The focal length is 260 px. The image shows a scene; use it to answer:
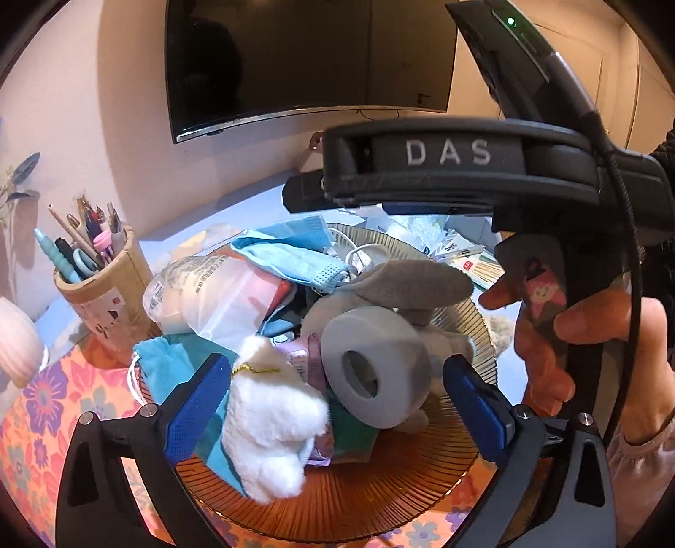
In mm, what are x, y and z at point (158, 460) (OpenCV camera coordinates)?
(-46, 47, 44)

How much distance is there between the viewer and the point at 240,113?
11.50 inches

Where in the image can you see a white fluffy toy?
[270,429]

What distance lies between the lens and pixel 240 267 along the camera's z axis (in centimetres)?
17.5

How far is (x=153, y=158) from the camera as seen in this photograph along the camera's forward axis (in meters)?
0.308

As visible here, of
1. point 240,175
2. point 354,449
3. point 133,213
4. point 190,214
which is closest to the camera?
point 354,449

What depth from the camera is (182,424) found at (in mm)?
66

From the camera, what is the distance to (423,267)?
0.519 feet

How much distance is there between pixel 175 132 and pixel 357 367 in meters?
0.334

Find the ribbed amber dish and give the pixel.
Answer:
[367,506]

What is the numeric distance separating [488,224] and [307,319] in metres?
0.359

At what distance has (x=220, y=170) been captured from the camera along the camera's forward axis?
42.8 cm

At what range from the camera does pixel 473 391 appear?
79 millimetres

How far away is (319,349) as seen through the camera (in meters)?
0.161

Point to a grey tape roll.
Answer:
(375,366)

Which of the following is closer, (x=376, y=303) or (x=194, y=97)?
(x=376, y=303)

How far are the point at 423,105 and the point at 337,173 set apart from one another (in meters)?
0.829

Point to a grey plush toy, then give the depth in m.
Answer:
(404, 287), 0.160 m

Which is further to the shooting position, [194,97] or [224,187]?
[224,187]

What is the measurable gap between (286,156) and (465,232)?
0.412 m

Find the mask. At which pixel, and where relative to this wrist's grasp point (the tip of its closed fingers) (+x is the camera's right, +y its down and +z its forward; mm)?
[291, 257], offset (-31, -53, 59)

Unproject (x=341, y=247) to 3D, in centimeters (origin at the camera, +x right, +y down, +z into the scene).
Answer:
(0.8, -3.8, 27.4)
